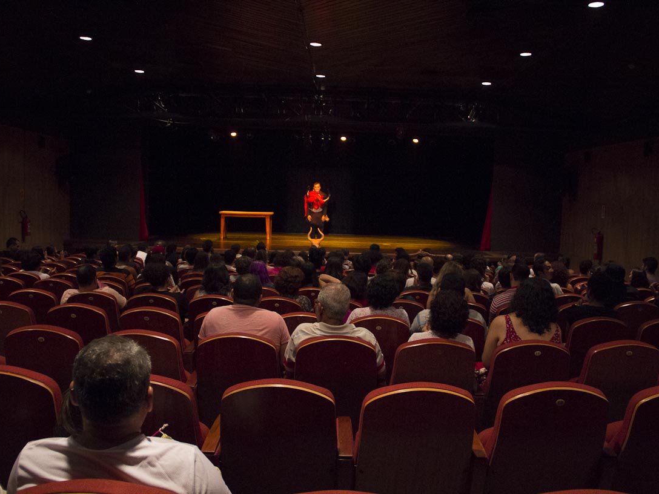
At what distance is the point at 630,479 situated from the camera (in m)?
2.16

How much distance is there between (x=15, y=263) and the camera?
26.4ft

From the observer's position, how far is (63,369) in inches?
123

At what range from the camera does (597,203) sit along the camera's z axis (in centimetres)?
1384

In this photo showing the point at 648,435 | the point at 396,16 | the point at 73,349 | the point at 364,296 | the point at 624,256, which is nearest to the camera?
the point at 648,435

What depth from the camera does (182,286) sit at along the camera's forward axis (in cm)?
621

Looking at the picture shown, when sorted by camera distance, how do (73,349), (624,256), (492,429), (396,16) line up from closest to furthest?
1. (492,429)
2. (73,349)
3. (396,16)
4. (624,256)

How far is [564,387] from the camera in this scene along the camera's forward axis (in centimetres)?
201

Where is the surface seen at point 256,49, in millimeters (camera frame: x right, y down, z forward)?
(-1187, -3212, 9381)

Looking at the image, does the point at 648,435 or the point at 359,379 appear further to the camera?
the point at 359,379

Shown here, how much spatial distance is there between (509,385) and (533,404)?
94cm

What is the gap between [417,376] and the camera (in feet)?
9.57

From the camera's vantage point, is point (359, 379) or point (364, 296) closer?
point (359, 379)

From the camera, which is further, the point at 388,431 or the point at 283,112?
the point at 283,112

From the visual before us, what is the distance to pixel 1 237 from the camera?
42.2 feet

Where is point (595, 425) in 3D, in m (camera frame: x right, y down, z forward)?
(0.97, 0.65, 2.07)

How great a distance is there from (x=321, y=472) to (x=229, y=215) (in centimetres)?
1321

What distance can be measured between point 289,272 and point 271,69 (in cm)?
691

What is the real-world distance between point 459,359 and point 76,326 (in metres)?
2.60

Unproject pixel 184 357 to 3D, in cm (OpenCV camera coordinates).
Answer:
(-97, 74, 387)

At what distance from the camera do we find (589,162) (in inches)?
562

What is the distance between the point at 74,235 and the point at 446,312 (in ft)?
46.8

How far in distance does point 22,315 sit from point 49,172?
11.9 meters
